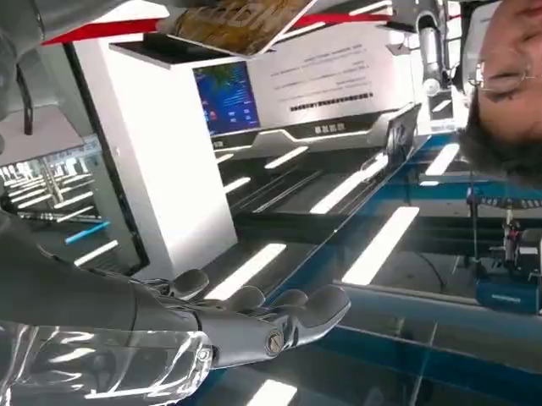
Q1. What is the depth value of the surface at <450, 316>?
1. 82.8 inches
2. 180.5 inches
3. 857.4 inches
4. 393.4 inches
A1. 1

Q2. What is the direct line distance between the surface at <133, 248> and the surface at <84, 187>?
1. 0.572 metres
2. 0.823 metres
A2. 2

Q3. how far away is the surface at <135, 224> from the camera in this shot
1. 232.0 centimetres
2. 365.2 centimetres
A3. 2

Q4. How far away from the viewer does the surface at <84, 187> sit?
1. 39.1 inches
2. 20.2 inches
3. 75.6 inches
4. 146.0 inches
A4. 4

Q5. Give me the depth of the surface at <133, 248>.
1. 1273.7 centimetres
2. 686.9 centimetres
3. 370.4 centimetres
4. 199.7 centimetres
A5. 3

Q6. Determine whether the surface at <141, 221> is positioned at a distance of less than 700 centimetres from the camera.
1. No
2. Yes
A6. 2

